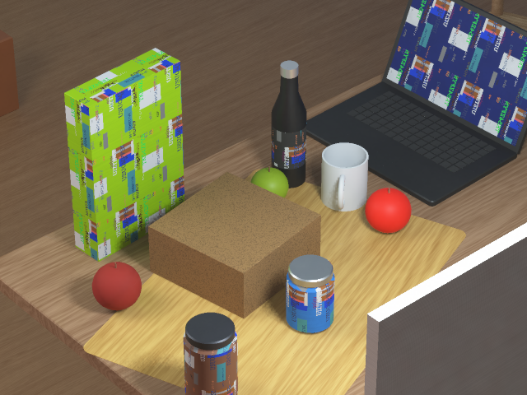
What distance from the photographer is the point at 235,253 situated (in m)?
2.935

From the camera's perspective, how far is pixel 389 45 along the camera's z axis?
5.104m

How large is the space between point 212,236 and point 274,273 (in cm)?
11.4

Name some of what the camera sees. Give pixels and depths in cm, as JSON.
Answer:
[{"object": "laptop", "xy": [439, 102], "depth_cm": 341.8}, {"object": "jar", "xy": [310, 294], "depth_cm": 286.6}]

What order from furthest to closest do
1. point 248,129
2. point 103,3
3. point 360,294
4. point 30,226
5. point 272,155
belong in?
point 103,3 > point 248,129 > point 30,226 > point 272,155 > point 360,294

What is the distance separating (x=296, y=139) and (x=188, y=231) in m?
0.309

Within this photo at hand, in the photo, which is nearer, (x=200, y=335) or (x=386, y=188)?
(x=200, y=335)

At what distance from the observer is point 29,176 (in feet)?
15.071

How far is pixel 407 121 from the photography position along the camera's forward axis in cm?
339.3

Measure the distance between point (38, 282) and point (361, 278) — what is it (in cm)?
52.3

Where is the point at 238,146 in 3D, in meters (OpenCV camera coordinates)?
(-0.045, -0.092, 3.349)

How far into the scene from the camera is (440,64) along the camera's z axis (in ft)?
11.200

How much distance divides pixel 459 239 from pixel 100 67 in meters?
2.081

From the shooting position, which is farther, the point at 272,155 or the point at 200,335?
the point at 272,155

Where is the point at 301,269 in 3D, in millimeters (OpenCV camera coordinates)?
(59, 111, 2879)

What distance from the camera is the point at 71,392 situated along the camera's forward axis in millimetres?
3941

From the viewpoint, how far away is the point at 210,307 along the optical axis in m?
2.972

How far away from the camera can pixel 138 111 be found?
9.793ft
